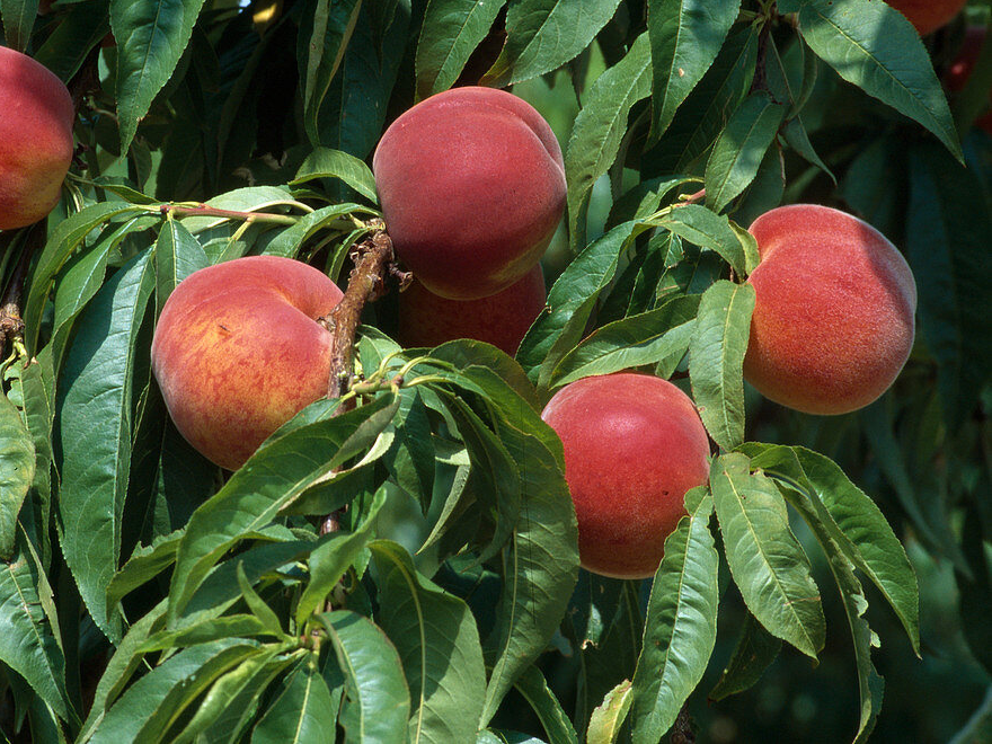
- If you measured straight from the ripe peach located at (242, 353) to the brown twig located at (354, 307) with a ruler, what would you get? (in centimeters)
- Approx. 4.8 centimeters.
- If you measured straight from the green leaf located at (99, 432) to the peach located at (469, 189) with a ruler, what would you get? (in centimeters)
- Approx. 15.8 centimeters.
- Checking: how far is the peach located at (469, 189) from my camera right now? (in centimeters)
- Approx. 62.4 centimeters.
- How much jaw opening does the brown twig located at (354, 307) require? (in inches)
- Approx. 0.3 inches.
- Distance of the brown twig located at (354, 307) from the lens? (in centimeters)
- Approx. 59.3 centimeters.
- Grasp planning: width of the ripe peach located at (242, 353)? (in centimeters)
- Approx. 7.0 centimeters.
